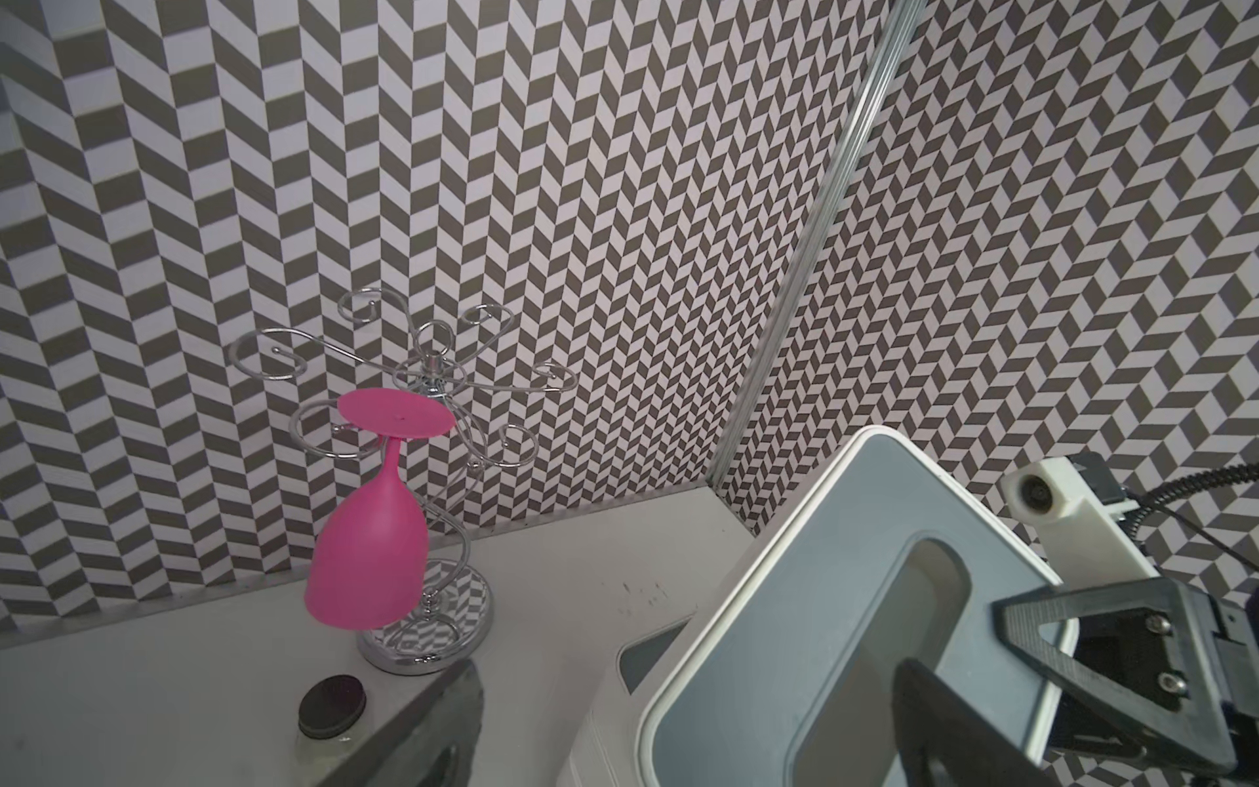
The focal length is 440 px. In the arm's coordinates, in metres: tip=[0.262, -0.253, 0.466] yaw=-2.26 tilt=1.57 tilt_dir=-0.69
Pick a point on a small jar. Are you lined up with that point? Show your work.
Small jar: at (334, 725)
Spot straight below the gripper: below the picture
Error right in the picture ≈ -0.162 m
Error up in the picture ≈ 0.144 m
Picture right, in the arm's axes = (cos(yaw), sin(yaw)) = (cos(-2.26), sin(-2.26)) = (-0.636, -0.772)
Picture up, in the arm's axes = (-sin(yaw), cos(yaw)) = (0.772, -0.636)
Move = error right × picture right + error up × picture up = -0.162 × (-0.636, -0.772) + 0.144 × (0.772, -0.636) = (0.214, 0.033) m
Goal = tip + move = (0.262, -0.253) + (0.214, 0.033) = (0.476, -0.220) m
Distance to move = √(0.214² + 0.033²) = 0.217 m
Lined up (within 0.02 m)? 0.217 ≥ 0.02, so no
